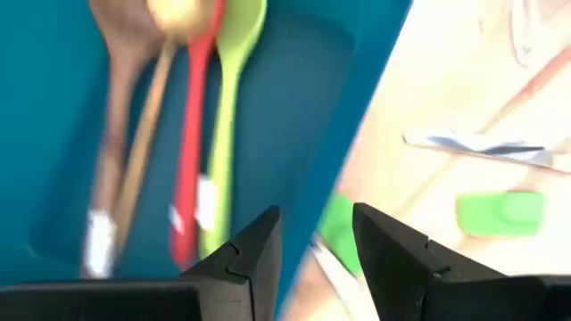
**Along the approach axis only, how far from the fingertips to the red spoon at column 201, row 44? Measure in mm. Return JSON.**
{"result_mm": 110}

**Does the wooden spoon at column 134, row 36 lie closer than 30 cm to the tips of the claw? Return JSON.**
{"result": true}

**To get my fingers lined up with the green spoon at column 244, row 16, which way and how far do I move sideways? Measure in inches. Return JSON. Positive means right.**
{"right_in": -1.5}

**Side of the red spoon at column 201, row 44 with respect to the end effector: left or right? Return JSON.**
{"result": "left"}

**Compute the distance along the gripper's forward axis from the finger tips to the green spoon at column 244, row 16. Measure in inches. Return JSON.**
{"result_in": 4.4}

